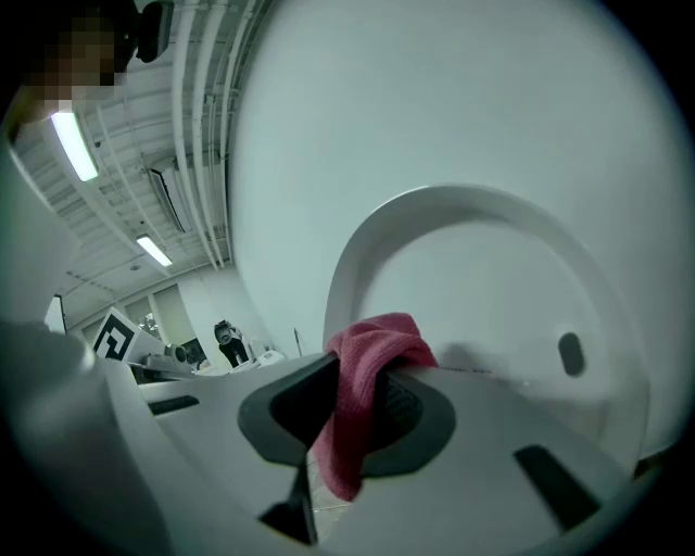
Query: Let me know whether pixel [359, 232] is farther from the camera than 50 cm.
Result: No.
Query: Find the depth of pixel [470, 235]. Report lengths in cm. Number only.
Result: 13.1
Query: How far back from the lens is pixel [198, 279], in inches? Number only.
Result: 121.1
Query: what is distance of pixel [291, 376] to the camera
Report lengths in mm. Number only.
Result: 69
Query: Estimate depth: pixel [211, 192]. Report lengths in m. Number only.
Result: 1.494
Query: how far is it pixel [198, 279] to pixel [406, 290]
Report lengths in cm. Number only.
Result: 463.3
